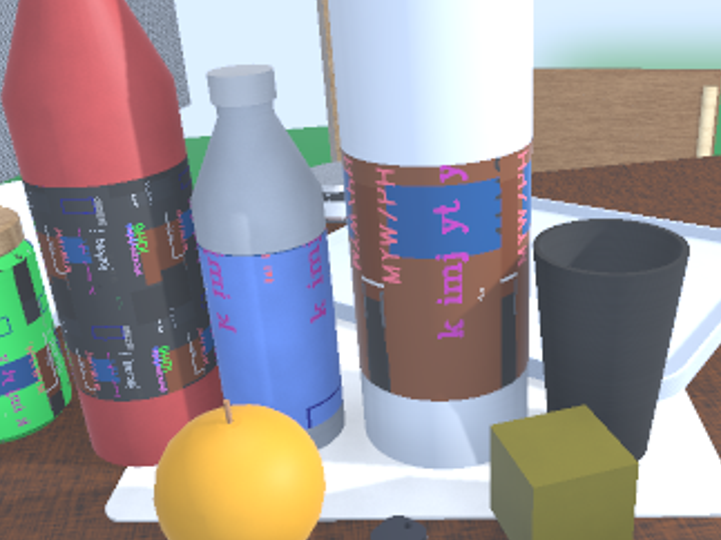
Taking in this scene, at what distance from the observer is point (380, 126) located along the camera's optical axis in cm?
34.7

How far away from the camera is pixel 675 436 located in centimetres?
41.6

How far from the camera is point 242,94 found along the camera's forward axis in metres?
0.37

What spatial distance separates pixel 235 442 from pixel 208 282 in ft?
0.32

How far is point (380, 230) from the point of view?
36.7cm

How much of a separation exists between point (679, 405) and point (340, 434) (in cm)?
18.5

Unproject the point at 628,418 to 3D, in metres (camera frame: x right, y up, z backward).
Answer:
(0.125, -0.069, -0.381)

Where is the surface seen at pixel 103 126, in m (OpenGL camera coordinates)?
(-0.109, 0.061, -0.362)

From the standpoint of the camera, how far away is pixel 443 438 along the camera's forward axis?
1.309 feet

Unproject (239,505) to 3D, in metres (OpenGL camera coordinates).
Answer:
(-0.046, -0.091, -0.319)

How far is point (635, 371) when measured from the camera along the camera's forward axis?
36.8 centimetres

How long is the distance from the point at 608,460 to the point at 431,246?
0.12 metres

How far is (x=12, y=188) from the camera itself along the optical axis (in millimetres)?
615

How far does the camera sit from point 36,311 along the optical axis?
0.46 m

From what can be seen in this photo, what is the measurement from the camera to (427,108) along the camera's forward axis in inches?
13.23
